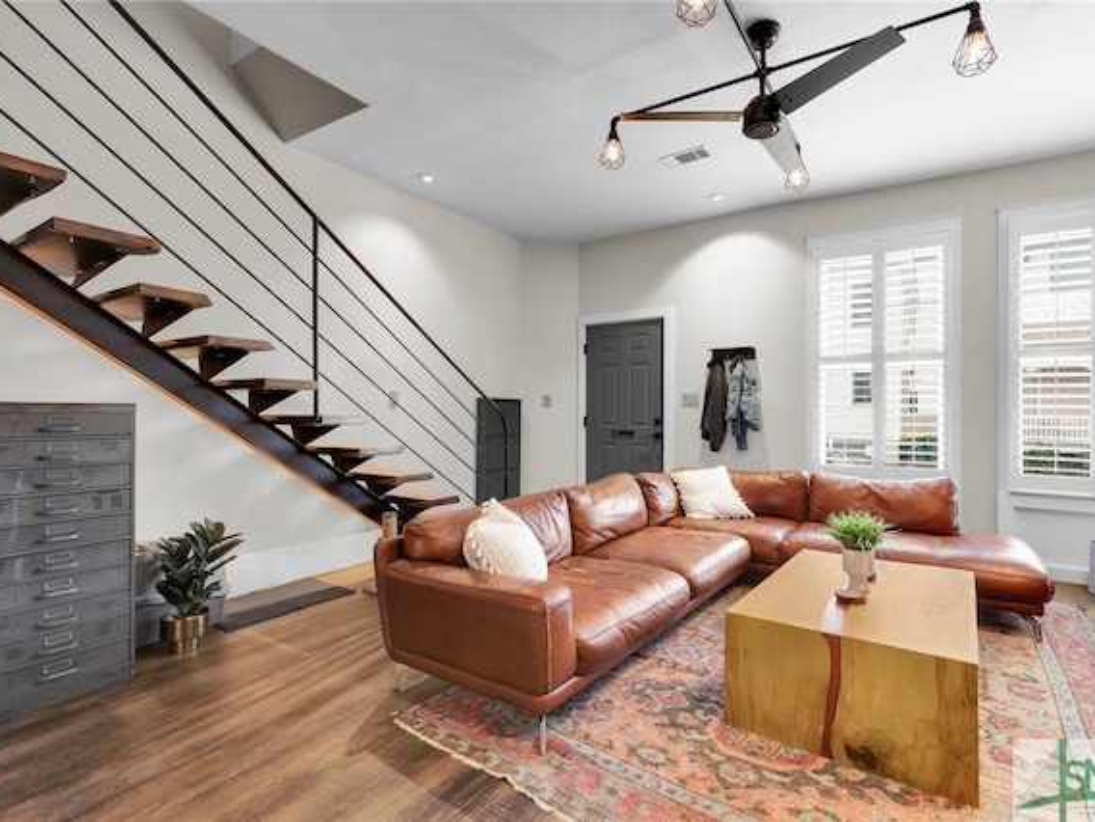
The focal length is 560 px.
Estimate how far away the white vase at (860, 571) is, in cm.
228.5
